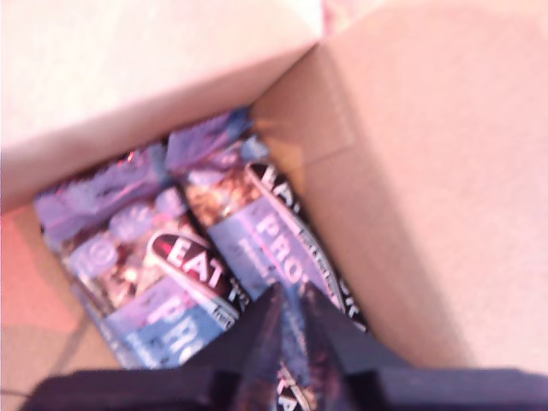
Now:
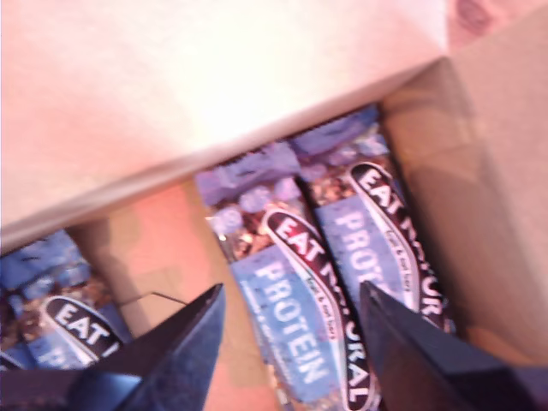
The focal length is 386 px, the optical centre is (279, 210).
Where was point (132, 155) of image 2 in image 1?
out of view
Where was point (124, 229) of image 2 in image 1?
out of view
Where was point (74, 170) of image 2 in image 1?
out of view
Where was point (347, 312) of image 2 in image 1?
hidden
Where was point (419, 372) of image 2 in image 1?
on the gripper
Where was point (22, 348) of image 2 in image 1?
out of view
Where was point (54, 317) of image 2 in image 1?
out of view
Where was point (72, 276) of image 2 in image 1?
out of view
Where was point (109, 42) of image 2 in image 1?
out of view
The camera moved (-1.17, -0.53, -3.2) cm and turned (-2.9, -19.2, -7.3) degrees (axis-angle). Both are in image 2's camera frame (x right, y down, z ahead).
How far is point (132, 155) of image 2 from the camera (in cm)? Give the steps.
Same point in image 1: out of view, so can't triangulate
Depth ≈ 11.1 cm
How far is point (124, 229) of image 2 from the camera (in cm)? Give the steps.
Same point in image 1: out of view, so can't triangulate
Depth ≈ 19.5 cm
